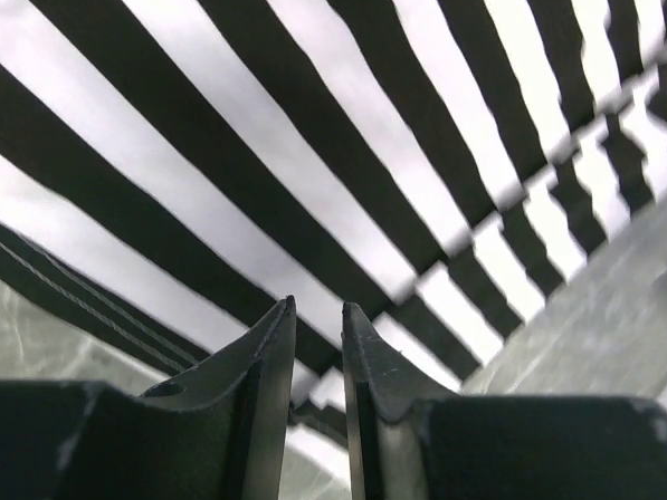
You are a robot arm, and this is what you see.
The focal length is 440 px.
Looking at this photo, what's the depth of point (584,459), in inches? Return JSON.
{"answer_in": 1.2}
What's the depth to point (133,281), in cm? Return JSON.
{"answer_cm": 17.1}
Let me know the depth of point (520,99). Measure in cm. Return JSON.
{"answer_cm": 21.6}
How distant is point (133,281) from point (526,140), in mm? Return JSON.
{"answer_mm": 202}
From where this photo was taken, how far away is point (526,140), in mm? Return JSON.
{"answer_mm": 229}
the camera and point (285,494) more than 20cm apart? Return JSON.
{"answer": true}
